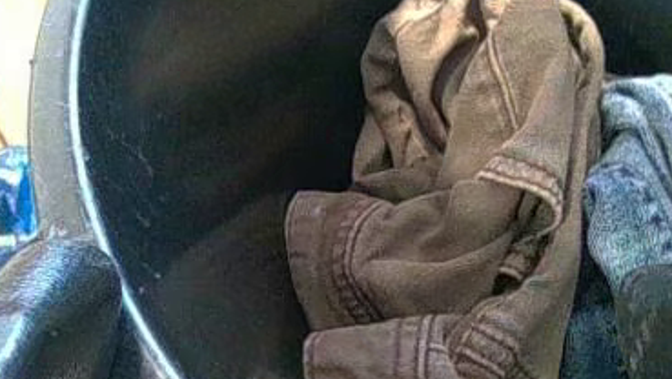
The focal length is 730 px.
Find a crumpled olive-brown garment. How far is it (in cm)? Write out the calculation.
Position in the image: (443, 219)
Endpoints: (291, 202), (580, 259)
Apparent size = √((580 - 291)² + (259 - 202)²) = 295 px
Real size ≈ 9.4 cm
Depth = focal length · real size / apparent size = 730 · 9.4 / 295 = 23.3 cm
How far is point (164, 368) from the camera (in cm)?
9.7
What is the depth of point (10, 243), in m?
1.058
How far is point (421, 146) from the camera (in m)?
0.267
